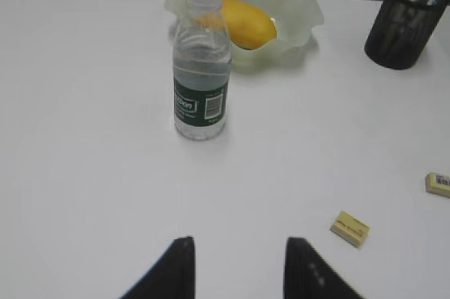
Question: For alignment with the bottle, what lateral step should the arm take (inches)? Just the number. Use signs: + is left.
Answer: 1.2

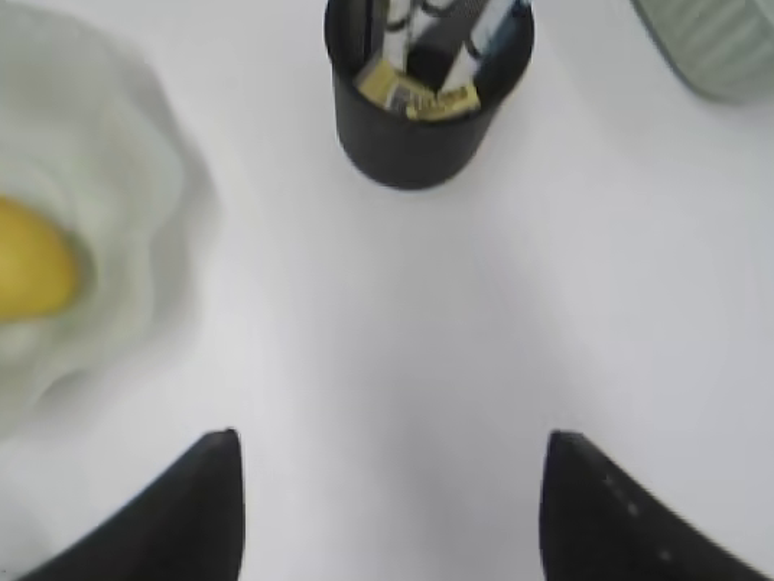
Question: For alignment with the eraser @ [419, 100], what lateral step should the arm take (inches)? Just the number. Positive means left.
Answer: -0.5

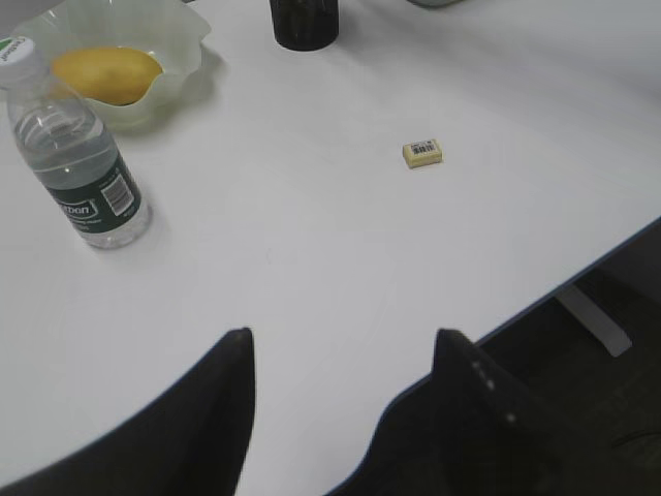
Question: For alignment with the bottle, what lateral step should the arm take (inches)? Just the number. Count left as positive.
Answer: 7.0

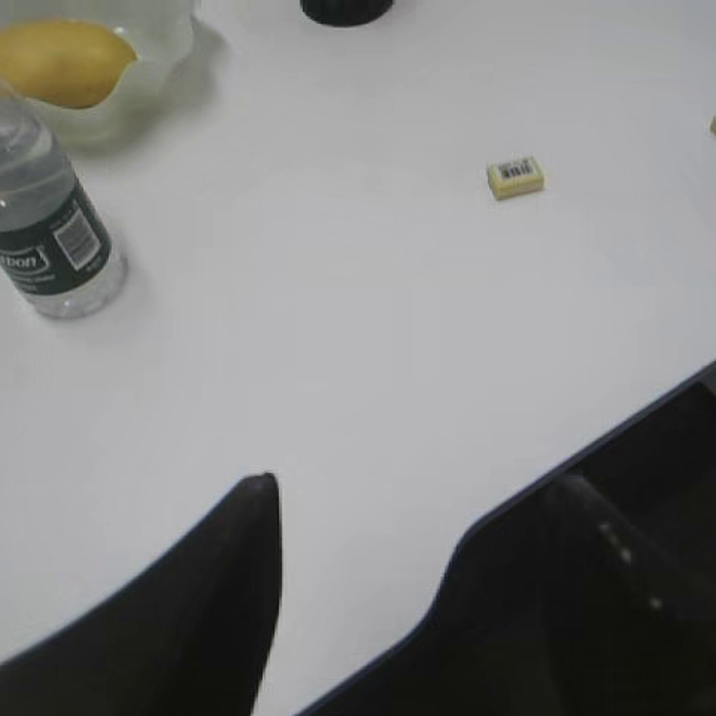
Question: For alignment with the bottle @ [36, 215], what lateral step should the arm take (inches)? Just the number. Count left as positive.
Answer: 7.1

